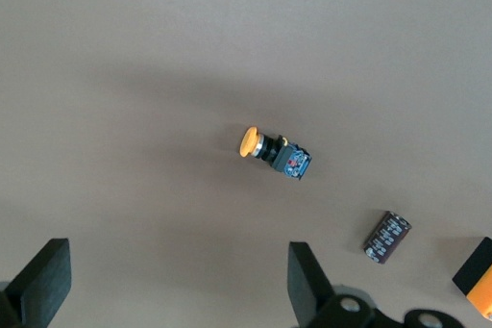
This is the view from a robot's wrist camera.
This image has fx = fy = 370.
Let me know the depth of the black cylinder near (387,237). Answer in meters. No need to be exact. 0.46m
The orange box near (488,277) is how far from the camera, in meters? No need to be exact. 0.45m
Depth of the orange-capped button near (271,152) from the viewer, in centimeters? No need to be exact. 44cm
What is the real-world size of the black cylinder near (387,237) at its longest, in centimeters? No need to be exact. 7cm
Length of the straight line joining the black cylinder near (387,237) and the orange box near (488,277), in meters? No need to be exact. 0.13m
